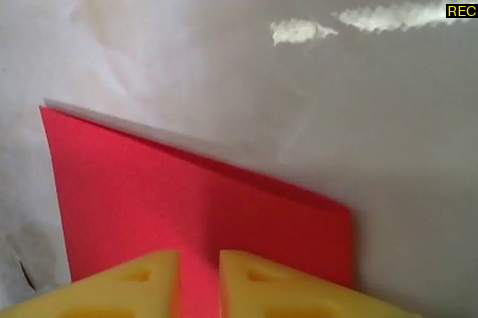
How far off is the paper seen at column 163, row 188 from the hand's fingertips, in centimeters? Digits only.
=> 1.8
